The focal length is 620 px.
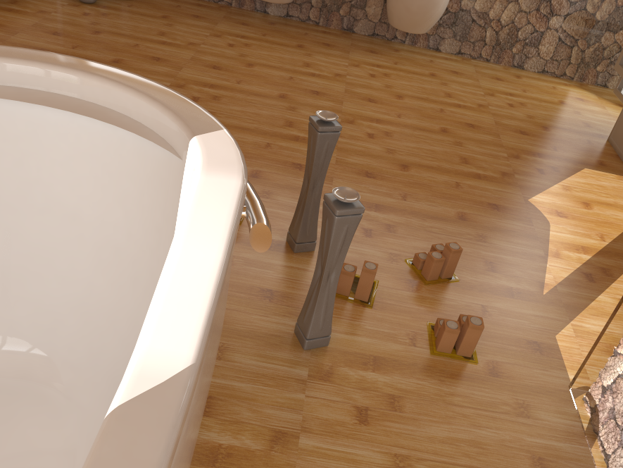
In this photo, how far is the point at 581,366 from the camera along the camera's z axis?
5.63 feet

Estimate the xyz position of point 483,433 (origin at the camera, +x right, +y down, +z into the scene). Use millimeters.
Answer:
(439, 508, 1573)

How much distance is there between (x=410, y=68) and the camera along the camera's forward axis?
12.7 feet

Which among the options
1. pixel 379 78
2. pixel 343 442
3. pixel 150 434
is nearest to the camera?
pixel 150 434

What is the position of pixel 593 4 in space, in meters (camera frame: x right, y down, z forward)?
(1.81, -1.48, 3.99)

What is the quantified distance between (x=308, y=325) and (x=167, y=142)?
2.25ft

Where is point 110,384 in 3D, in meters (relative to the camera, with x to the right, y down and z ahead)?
(-0.44, 0.33, 1.37)

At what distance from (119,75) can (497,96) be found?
115 inches

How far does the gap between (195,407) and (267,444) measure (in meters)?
0.63

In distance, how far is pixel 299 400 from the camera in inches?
61.3

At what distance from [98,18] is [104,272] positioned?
2.64 meters

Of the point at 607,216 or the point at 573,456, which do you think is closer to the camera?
the point at 573,456

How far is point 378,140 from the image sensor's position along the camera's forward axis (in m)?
2.91

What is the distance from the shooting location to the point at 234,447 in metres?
1.42

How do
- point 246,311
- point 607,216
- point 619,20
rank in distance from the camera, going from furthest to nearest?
point 619,20 → point 607,216 → point 246,311

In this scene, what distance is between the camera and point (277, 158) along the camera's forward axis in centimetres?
258

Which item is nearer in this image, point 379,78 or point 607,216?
point 607,216

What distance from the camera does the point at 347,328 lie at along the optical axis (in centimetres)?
181

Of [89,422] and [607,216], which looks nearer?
[89,422]

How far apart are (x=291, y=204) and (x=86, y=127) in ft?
3.58

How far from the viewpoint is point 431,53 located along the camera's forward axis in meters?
4.20

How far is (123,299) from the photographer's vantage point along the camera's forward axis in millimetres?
1374

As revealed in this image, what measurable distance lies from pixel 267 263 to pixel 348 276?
28cm
